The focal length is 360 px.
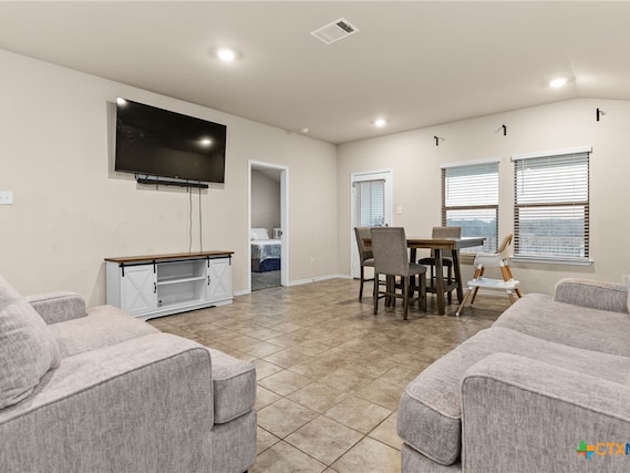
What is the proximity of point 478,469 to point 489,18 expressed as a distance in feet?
9.64

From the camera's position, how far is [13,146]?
10.7 ft

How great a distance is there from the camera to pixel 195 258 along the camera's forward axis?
4216 millimetres

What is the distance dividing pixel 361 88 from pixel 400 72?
21.5 inches

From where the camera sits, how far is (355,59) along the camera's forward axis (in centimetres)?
335

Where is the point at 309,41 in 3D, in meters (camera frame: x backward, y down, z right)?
(-3.01, -1.65, -0.05)

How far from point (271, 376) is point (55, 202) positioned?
284 centimetres

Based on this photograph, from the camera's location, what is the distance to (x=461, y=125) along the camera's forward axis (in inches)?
211

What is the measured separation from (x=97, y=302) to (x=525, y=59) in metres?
4.92

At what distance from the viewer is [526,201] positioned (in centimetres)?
481

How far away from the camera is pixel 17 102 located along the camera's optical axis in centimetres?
327

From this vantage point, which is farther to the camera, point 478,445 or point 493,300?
point 493,300

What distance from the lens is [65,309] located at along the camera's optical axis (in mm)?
1970

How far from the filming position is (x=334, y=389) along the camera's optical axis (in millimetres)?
2175

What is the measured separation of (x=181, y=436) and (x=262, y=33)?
2.88 m

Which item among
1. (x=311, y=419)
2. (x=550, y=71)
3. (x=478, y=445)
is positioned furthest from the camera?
(x=550, y=71)

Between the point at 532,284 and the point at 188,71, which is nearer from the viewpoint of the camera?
the point at 188,71

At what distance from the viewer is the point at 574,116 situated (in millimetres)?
4430

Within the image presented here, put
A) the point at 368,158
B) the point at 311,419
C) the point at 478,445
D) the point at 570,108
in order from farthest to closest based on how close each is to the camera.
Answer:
1. the point at 368,158
2. the point at 570,108
3. the point at 311,419
4. the point at 478,445

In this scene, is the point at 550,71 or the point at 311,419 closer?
the point at 311,419

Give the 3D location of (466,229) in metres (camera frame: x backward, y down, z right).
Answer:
(-5.36, -0.10, 2.28)

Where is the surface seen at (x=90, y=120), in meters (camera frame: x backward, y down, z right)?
(-3.74, -1.22, -2.35)

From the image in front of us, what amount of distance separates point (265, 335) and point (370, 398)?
1.44m
